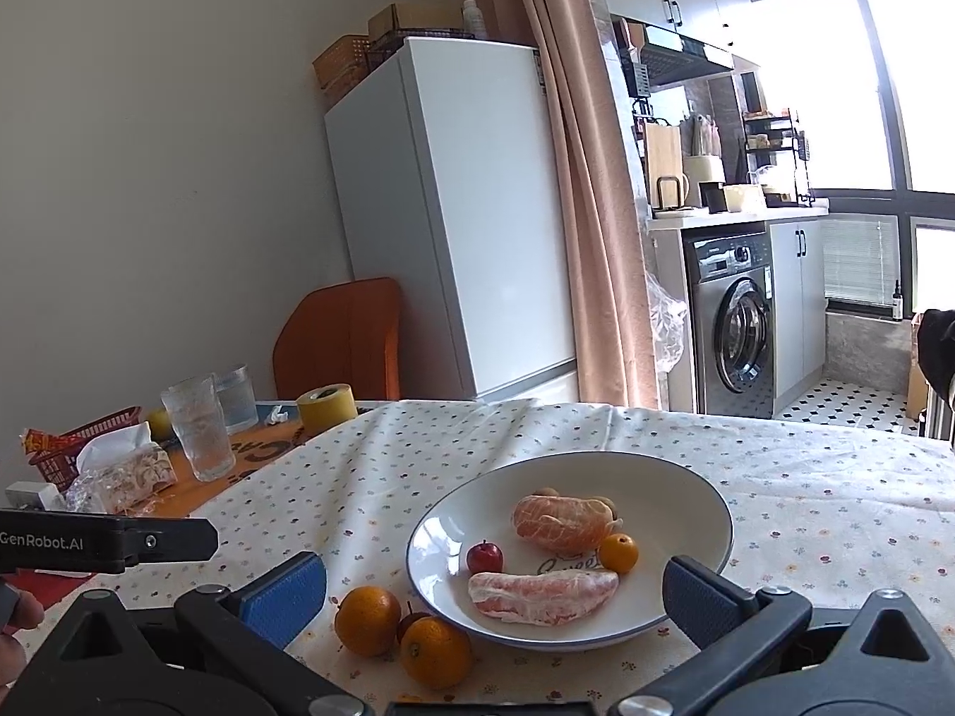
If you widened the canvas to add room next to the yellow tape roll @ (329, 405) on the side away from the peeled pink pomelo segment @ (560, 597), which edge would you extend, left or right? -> left
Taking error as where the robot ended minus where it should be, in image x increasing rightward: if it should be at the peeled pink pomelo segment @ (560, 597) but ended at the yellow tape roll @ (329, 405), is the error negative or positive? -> negative
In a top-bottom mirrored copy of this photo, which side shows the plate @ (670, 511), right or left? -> right
